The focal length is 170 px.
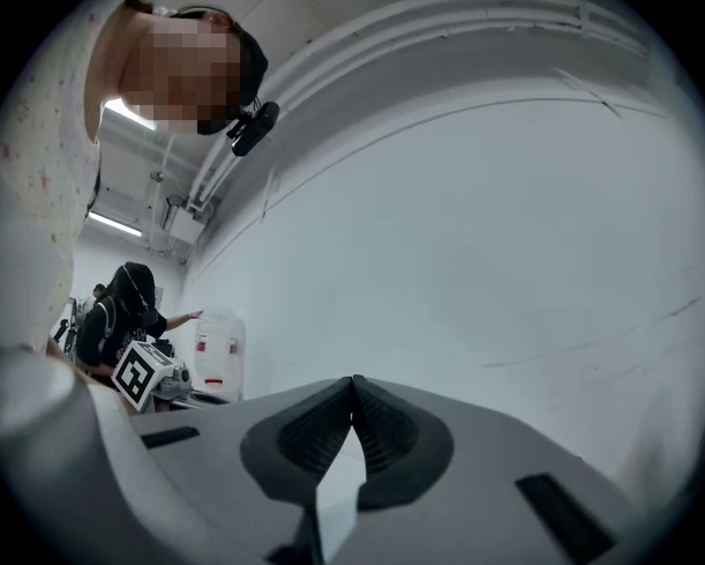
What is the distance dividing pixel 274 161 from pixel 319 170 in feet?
3.903

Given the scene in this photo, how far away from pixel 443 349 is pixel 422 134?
3.042 ft

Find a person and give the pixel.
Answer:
[125, 310]

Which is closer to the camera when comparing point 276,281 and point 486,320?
point 486,320

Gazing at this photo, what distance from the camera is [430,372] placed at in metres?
0.418

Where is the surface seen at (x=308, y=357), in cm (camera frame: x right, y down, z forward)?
(-17.6, 29.9, 65.0)

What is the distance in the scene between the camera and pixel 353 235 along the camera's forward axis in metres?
0.698

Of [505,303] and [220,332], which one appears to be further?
[220,332]

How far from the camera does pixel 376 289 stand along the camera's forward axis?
578mm

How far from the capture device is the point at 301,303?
750 millimetres

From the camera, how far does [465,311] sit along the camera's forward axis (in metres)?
0.418

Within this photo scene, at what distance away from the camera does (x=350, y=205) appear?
0.759 m

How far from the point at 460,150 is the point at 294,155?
149.6 centimetres

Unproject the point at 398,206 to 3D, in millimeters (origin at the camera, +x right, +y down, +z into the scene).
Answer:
(175, -291, 621)

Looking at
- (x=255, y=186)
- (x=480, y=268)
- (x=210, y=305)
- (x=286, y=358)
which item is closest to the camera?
(x=480, y=268)

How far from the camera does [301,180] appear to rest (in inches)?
41.90

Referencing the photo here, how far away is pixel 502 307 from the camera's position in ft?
1.203

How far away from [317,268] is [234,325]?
0.674 m
